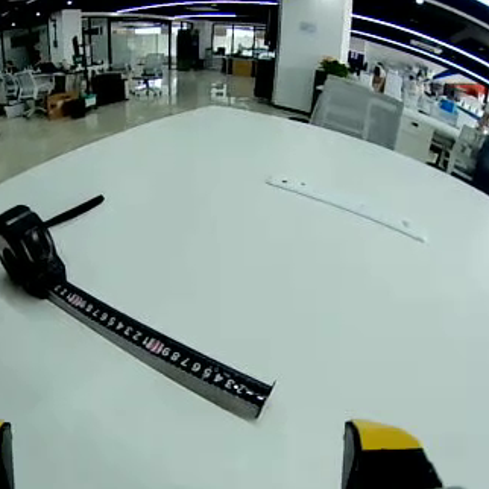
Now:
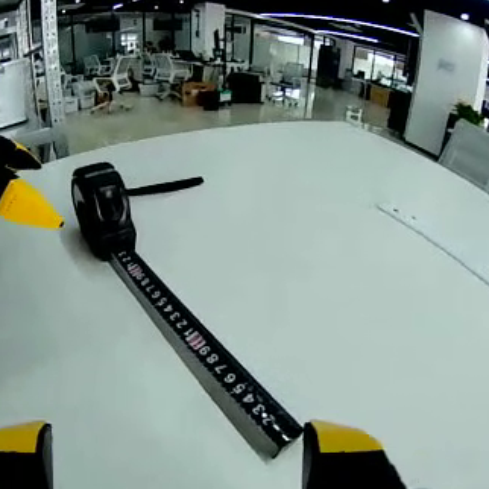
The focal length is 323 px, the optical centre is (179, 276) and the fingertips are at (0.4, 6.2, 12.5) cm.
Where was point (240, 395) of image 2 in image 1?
[210, 377]
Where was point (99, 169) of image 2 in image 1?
[17, 213]
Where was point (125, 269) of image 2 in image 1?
[66, 301]
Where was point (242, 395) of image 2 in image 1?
[211, 377]
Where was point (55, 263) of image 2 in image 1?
out of view
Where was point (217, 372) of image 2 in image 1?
[184, 366]
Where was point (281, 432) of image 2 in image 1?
[255, 394]
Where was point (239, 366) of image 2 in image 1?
[200, 355]
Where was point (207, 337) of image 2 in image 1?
[164, 340]
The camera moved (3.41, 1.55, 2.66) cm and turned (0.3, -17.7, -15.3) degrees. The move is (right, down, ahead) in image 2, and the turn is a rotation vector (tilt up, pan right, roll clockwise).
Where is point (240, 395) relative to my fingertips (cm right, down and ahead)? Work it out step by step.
In image 1: (210, 377)
Lens distortion: too large to triangulate
Depth by eye ≈ 20.0 cm
Right of the camera ≈ 4.0 cm
Down from the camera ≈ 7.9 cm
From the fingertips = (right, down, depth) - fingertips = (4.0, 7.9, 20.0) - (0.4, 6.2, 12.5) = (3.6, 1.7, 7.5) cm
If I closed now, would that point be between the fingertips? no
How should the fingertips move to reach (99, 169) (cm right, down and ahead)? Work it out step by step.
In image 1: (17, 213)
Lens distortion: too large to triangulate
Depth by eye ≈ 30.6 cm
Right of the camera ≈ -8.0 cm
Down from the camera ≈ -10.8 cm
From the fingertips = (right, down, depth) - fingertips = (-8.0, -10.8, 30.6) - (0.4, 6.2, 12.5) = (-8.4, -17.0, 18.1) cm
If I closed now, would that point be between the fingertips? no
